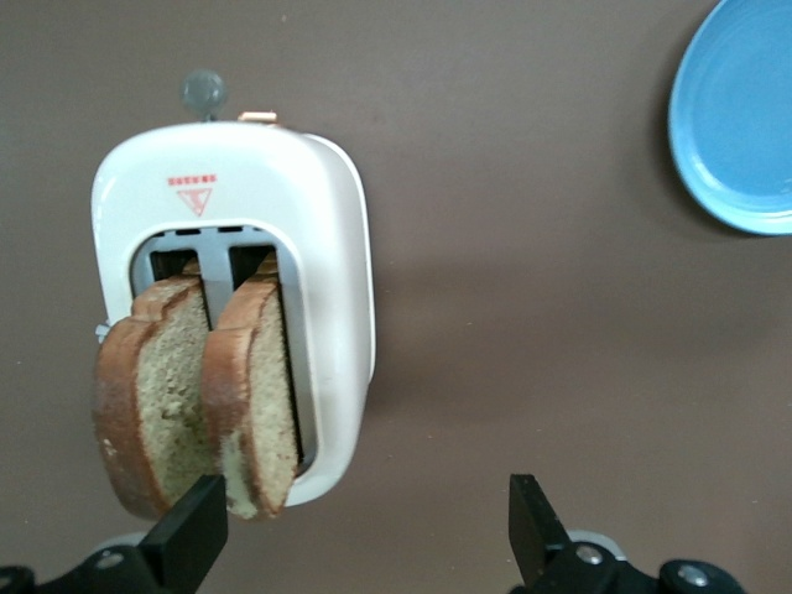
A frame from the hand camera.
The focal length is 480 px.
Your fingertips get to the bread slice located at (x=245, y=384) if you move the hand 5.2 cm left, 2.7 cm up and 3.0 cm forward.
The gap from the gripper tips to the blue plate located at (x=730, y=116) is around 39.8 cm.
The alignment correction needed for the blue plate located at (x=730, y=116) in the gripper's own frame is 26.9 cm right and 18.8 cm up.
